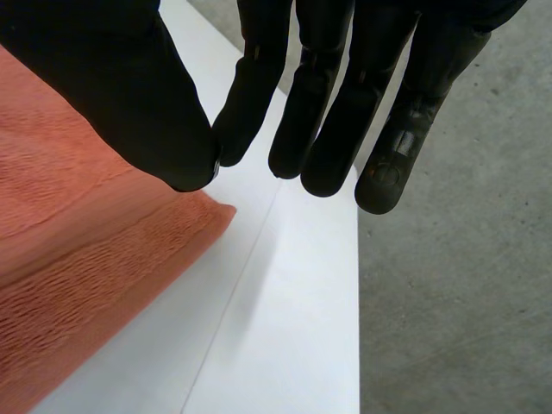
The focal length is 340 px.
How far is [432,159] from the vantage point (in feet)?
2.02

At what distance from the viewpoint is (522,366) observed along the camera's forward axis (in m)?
0.82

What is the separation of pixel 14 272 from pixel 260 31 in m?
0.15

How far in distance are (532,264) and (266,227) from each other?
652mm

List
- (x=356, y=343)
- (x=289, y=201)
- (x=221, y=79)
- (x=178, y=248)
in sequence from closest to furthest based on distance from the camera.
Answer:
(x=178, y=248) → (x=356, y=343) → (x=289, y=201) → (x=221, y=79)

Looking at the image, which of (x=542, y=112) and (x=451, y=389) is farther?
(x=451, y=389)

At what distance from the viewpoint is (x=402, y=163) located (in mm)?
112

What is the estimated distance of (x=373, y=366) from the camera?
94.7cm

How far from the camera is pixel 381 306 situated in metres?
0.83

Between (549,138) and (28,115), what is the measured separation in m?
0.70

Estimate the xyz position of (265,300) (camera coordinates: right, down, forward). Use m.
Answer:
(-0.006, 0.071, 0.251)

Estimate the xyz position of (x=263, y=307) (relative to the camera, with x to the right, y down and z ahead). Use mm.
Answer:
(-7, 75, 245)

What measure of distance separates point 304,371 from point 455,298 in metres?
0.66

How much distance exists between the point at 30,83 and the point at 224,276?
0.18m

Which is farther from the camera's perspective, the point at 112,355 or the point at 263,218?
the point at 263,218

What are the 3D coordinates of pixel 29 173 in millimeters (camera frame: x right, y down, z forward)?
(-136, -17, 187)

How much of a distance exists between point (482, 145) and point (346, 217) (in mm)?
327

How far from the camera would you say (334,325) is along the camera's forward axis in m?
0.29

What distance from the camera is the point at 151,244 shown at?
210mm

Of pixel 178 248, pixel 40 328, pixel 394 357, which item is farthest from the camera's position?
pixel 394 357

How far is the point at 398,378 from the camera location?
0.95 metres

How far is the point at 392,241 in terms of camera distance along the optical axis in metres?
0.72
